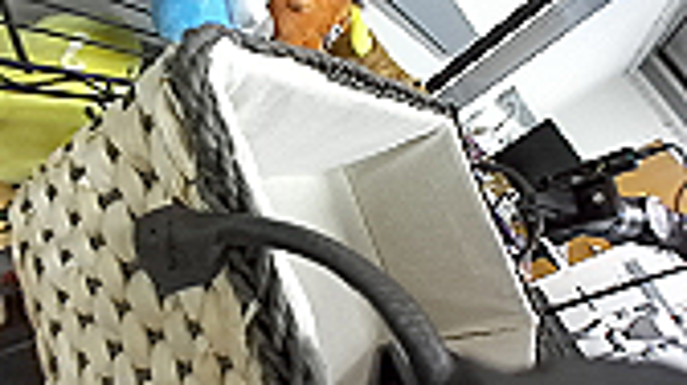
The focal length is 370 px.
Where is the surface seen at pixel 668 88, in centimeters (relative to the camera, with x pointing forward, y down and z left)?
(328.7, -103.6, -298.2)

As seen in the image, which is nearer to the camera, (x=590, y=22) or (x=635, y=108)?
(x=590, y=22)

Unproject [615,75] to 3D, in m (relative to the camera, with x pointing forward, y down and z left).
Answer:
(3.451, -1.204, -2.625)

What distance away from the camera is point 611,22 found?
6.721ft

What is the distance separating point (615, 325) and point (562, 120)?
202.1 centimetres

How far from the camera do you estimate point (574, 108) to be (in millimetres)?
3620

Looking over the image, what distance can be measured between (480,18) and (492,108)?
122.2cm

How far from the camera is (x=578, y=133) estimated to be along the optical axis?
3605 millimetres

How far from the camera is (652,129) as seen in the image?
334.6cm

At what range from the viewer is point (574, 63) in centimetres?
246.8

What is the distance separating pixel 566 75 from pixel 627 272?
2.195 metres

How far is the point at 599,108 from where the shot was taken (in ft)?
11.571

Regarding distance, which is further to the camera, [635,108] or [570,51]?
[635,108]

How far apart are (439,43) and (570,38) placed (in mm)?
1286

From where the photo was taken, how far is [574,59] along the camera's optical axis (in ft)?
7.839

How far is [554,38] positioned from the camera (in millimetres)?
1757

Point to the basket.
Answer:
(92, 247)
